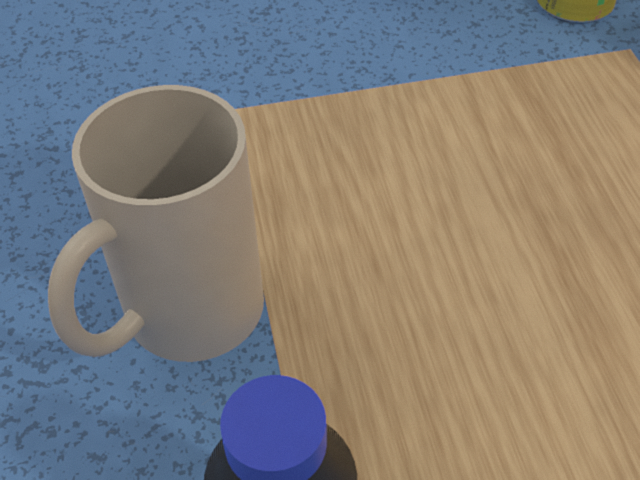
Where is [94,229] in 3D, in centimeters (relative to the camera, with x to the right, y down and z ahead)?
(-8.8, -0.4, 32.9)

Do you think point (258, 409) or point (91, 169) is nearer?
point (258, 409)

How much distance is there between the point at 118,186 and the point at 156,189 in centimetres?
2.4

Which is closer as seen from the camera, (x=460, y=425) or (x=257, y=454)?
(x=257, y=454)

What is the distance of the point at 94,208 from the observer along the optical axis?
1.097 ft

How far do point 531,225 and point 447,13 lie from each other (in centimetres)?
19.4

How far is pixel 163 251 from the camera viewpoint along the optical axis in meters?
0.338

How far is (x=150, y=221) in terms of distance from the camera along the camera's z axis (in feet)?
1.064

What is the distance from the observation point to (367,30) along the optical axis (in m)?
0.566

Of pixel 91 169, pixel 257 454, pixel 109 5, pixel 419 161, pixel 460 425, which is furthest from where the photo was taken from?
pixel 109 5

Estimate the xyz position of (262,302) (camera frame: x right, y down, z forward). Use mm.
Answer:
(-29, 31, 419)

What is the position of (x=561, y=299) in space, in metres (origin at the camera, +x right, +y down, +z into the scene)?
(0.121, 0.030, 0.422)

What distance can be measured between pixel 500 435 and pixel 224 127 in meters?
0.182

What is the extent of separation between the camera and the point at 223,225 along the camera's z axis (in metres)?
0.343

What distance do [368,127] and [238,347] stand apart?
0.168 m

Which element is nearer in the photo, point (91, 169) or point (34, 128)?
point (91, 169)

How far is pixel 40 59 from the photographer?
0.552 m

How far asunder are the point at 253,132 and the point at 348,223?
3.58 inches

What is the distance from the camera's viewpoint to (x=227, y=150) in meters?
0.373

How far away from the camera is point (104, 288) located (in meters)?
0.432

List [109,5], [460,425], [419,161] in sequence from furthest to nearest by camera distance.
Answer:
[109,5]
[419,161]
[460,425]

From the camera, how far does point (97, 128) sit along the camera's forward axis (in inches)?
13.89

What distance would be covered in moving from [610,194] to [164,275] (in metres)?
0.257
